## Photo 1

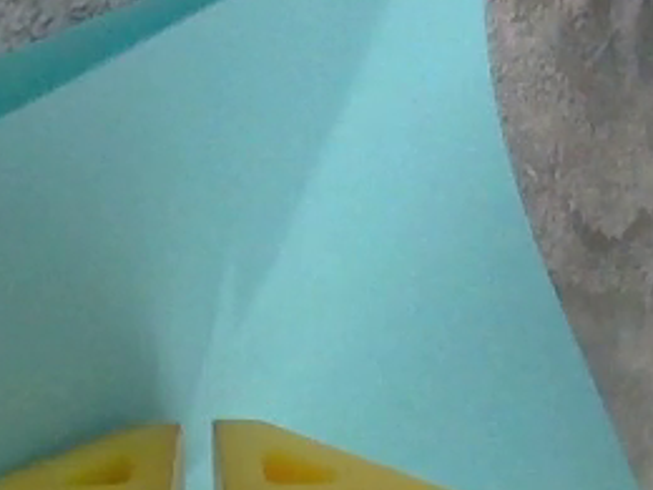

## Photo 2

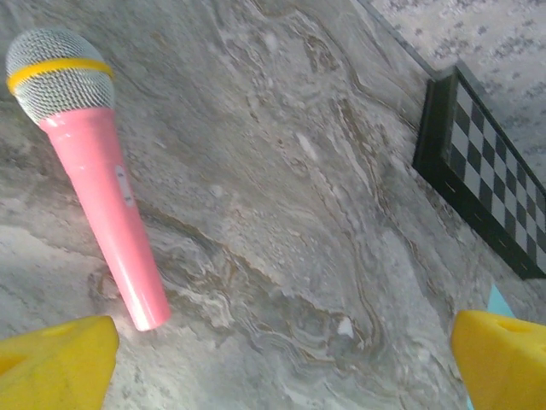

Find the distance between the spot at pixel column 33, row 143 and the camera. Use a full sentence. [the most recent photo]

The range from the camera to the spot at pixel column 33, row 143 is 19.8 cm.

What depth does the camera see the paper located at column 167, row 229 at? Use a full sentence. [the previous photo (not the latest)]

The z-distance from the camera to the paper located at column 167, row 229 is 9.1 cm.

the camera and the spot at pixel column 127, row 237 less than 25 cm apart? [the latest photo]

yes

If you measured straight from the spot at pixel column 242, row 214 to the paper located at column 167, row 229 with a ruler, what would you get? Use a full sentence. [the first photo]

The distance separating the spot at pixel column 242, row 214 and the paper located at column 167, row 229 is roughly 1.0 cm.

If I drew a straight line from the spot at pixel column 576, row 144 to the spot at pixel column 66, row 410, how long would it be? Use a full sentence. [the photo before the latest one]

The real-world distance between the spot at pixel column 576, row 144 and the spot at pixel column 66, row 410 is approximately 10.1 cm.

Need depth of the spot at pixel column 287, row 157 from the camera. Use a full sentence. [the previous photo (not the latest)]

The camera sees the spot at pixel column 287, row 157 at a depth of 10.3 cm.

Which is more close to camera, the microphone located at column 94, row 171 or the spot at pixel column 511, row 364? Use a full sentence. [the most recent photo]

Between the spot at pixel column 511, row 364 and the microphone located at column 94, row 171, the nearer to the camera turns out to be the spot at pixel column 511, row 364.

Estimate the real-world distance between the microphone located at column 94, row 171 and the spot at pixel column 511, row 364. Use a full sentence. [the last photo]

As the crow flies, the microphone located at column 94, row 171 to the spot at pixel column 511, row 364 is 19.7 cm.

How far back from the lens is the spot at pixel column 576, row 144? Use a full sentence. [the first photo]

The distance from the camera to the spot at pixel column 576, row 144 is 16.0 cm.

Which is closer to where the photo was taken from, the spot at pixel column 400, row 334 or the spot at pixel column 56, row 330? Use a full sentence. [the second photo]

Of the spot at pixel column 56, row 330 and the spot at pixel column 400, row 334, the one nearer the lens is the spot at pixel column 56, row 330.

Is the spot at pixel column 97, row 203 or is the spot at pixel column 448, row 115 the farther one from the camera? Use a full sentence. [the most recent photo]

Between the spot at pixel column 97, row 203 and the spot at pixel column 448, row 115, the object deeper in the scene is the spot at pixel column 448, row 115.

